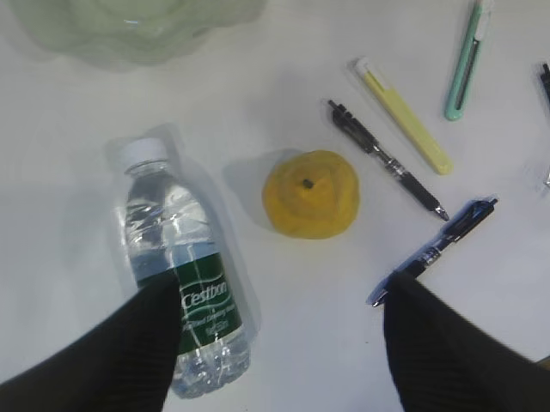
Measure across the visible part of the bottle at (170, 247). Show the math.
Physical size ≈ 17.5 cm
Opposite edges: (135, 141), (218, 387)
Size in pixels = sqrt((218 - 135)^2 + (387 - 141)^2) = 260 px
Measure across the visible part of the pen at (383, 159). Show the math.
Physical size ≈ 13.6 cm
Opposite edges: (331, 106), (442, 218)
Size in pixels = sqrt((442 - 331)^2 + (218 - 106)^2) = 158 px
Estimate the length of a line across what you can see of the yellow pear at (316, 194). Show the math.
Physical size ≈ 7.0 cm
Opposite edges: (263, 194), (358, 194)
Size in pixels = 358 - 263 = 95 px
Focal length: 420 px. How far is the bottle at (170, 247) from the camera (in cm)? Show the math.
Distance = focal length * physical size / size in pixels = 420 * 17.5 / 260 = 28.3 cm
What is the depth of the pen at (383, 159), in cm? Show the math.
Distance = focal length * physical size / size in pixels = 420 * 13.6 / 158 = 36.2 cm
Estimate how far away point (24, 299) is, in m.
0.310
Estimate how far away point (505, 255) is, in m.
0.374
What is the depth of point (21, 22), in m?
0.339
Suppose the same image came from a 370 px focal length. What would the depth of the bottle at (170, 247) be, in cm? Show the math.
Distance = focal length * physical size / size in pixels = 370 * 17.5 / 260 = 24.9 cm
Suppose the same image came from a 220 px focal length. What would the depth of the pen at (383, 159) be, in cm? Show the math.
Distance = focal length * physical size / size in pixels = 220 * 13.6 / 158 = 18.9 cm
